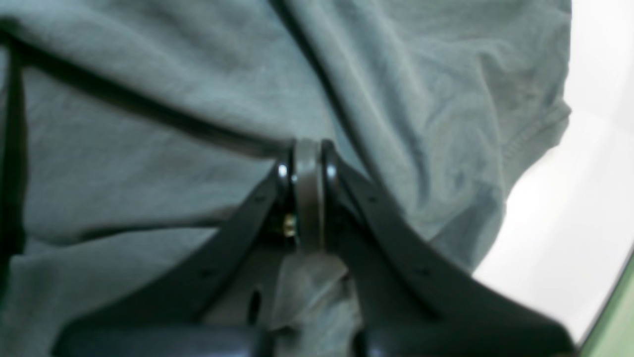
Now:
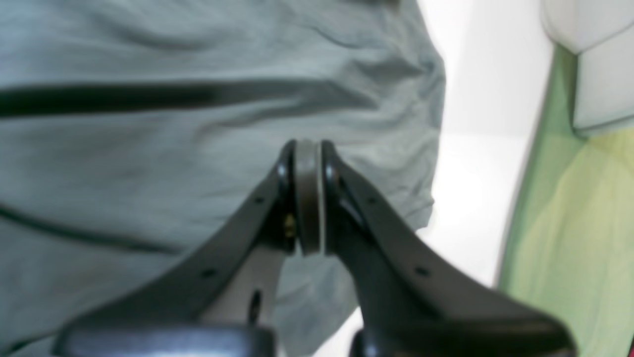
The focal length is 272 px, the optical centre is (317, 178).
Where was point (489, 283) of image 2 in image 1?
[599, 310]
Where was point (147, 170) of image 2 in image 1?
[282, 76]
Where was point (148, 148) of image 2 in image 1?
[289, 50]
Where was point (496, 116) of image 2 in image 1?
out of view
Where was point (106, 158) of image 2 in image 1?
[241, 50]
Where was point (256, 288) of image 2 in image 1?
on the gripper
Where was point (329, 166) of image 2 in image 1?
on the gripper
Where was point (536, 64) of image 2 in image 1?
out of view
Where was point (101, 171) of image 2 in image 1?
[233, 64]
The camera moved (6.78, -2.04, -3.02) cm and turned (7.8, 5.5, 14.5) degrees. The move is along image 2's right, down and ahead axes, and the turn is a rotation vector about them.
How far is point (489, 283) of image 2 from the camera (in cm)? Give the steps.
Same point in image 1: (599, 310)
Lens distortion: too large to triangulate
Depth ~ 25.3 cm
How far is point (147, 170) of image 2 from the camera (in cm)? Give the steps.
Same point in image 1: (282, 76)
Lens distortion: small
With the camera's turn undone = (282, 76) rotated by (-7.8, -5.5, -14.5) degrees = (238, 129)
Parallax in x = 238 - 147 = 91 px
Pixels from centre = 238 - 317 = -79 px
Depth = (focal length * move right - pixels from centre * move ahead) / parallax = (272 * 6.78 - (-79) * (-3.02)) / 91 = (1844.16 - 238.58) / 91 = 1605.58 / 91 = 17.6 cm
